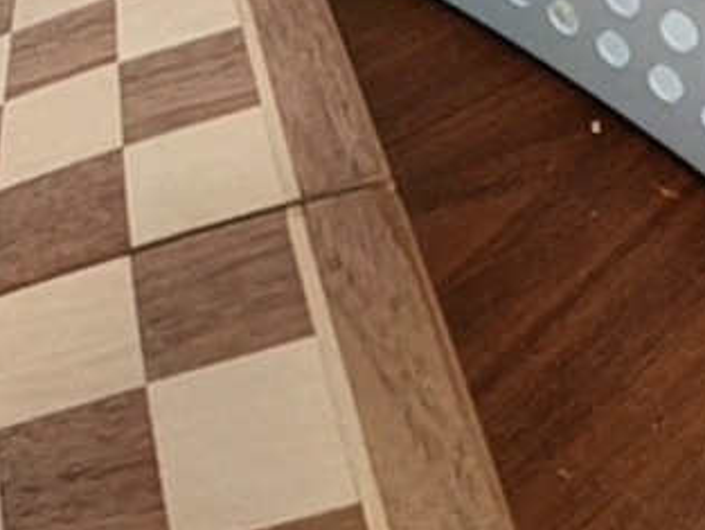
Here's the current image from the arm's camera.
Pixel [127, 411] has a depth from the camera of 12 cm.
Of the two, pixel [640, 456] and pixel [420, 147], the one nearest the camera is pixel [640, 456].
The distance from pixel [127, 411] to pixel [519, 107] is 12 cm.
The z-distance from the camera to pixel [568, 125] is 18 cm.
From the lens, pixel [375, 116] is about 19 cm away.
